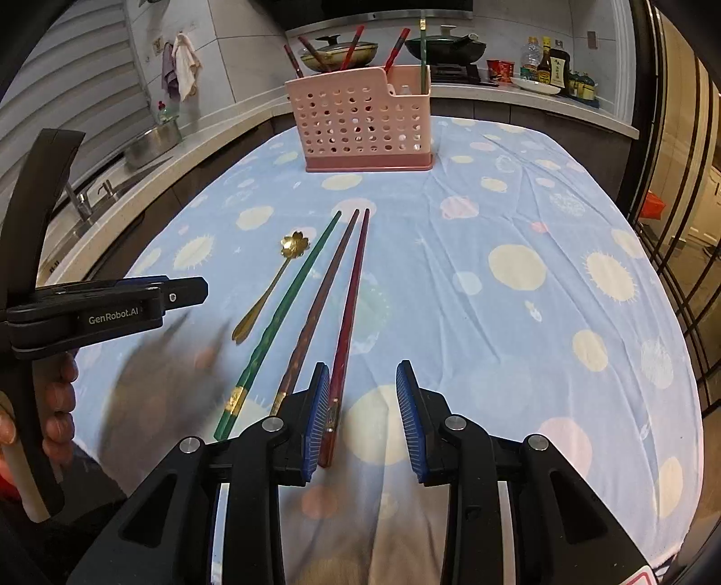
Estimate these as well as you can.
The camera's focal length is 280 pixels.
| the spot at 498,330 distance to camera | 0.171 meters |
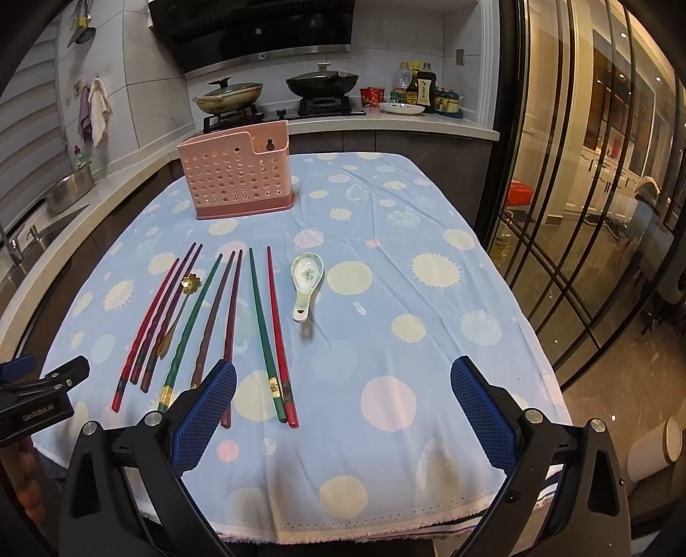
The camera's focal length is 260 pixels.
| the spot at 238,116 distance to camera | 0.966 meters |
